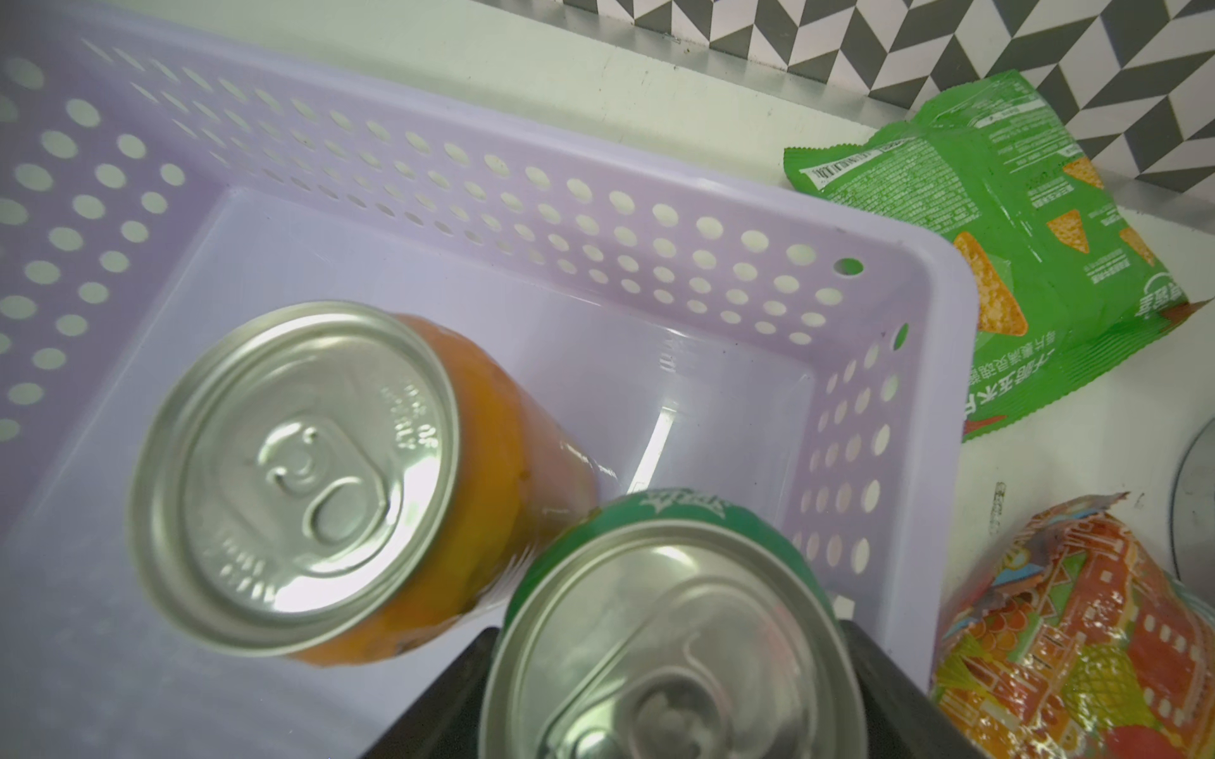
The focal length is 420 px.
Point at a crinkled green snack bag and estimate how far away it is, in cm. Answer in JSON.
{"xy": [998, 251], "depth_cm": 18.0}
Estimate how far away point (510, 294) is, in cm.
20.6
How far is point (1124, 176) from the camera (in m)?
0.21
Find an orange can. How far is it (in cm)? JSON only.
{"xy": [295, 472], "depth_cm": 7.6}
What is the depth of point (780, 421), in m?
0.19
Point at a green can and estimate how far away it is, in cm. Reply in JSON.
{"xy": [672, 630], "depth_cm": 6.7}
